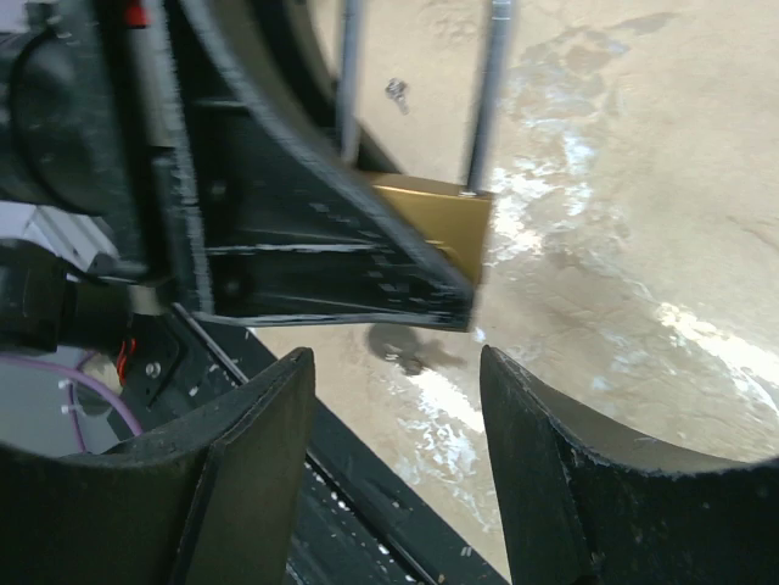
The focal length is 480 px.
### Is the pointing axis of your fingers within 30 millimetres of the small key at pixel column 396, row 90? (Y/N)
N

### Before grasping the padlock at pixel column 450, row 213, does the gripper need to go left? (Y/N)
N

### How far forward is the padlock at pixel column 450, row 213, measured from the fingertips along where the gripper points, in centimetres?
2.6 centimetres

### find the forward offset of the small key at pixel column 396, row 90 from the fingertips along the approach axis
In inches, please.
11.5 inches

